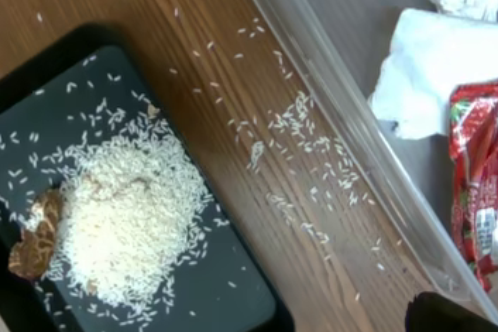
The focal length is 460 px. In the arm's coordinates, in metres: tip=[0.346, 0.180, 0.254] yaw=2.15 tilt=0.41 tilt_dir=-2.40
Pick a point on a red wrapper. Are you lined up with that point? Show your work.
Red wrapper: at (483, 168)
Going straight down, the gripper lands at: (213, 174)
Offset right in the picture ≈ 0.176 m
Offset up in the picture ≈ 0.012 m
Picture right, in the arm's axes = (cos(yaw), sin(yaw)) = (cos(2.15), sin(2.15)) = (-0.547, 0.837)
Picture up, in the arm's axes = (-sin(yaw), cos(yaw)) = (-0.837, -0.547)
Move = offset right × picture right + offset up × picture up = 0.176 × (-0.547, 0.837) + 0.012 × (-0.837, -0.547) = (-0.106, 0.141) m
Target = tip + move = (0.346, 0.180) + (-0.106, 0.141) = (0.240, 0.321) m
Distance to move = √((-0.106)² + 0.141²) = 0.176 m
Lined up (within 0.02 m)? 0.176 ≥ 0.02, so no
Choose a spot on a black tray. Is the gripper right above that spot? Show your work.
Black tray: at (223, 315)
Going straight down, the gripper lands at: (213, 174)
Offset right in the picture ≈ 0.010 m
Offset up in the picture ≈ -0.111 m
Picture right, in the arm's axes = (cos(yaw), sin(yaw)) = (cos(2.15), sin(2.15)) = (-0.547, 0.837)
Picture up, in the arm's axes = (-sin(yaw), cos(yaw)) = (-0.837, -0.547)
Move = offset right × picture right + offset up × picture up = 0.010 × (-0.547, 0.837) + (-0.111) × (-0.837, -0.547) = (0.087, 0.069) m
Target = tip + move = (0.346, 0.180) + (0.087, 0.069) = (0.433, 0.249) m
Distance to move = √(0.087² + 0.069²) = 0.111 m
Lined up (within 0.02 m)? 0.111 ≥ 0.02, so no
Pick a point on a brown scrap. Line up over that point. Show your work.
Brown scrap: at (38, 239)
Going straight down, the gripper lands at: (213, 174)
Offset right in the picture ≈ -0.132 m
Offset up in the picture ≈ -0.050 m
Picture right, in the arm's axes = (cos(yaw), sin(yaw)) = (cos(2.15), sin(2.15)) = (-0.547, 0.837)
Picture up, in the arm's axes = (-sin(yaw), cos(yaw)) = (-0.837, -0.547)
Move = offset right × picture right + offset up × picture up = -0.132 × (-0.547, 0.837) + (-0.050) × (-0.837, -0.547) = (0.114, -0.083) m
Target = tip + move = (0.346, 0.180) + (0.114, -0.083) = (0.460, 0.097) m
Distance to move = √(0.114² + (-0.083)²) = 0.141 m
Lined up before the move (within 0.02 m)? 0.141 ≥ 0.02, so no
